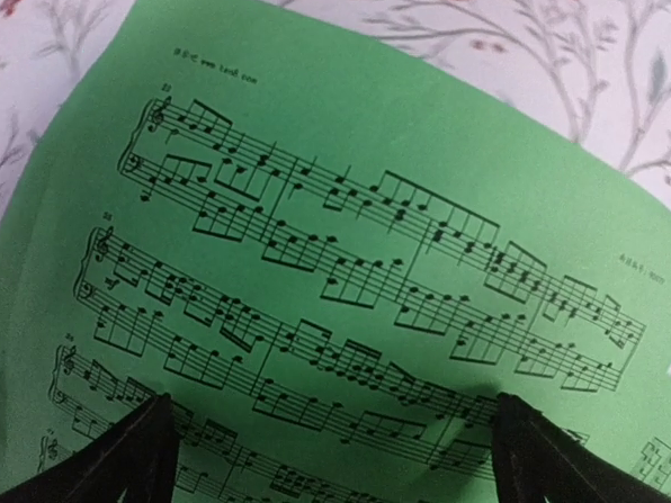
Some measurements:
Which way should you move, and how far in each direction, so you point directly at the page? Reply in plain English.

0.6 inches left and 1.8 inches up should do it.

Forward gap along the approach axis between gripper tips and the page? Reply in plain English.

1.0 inches ahead.

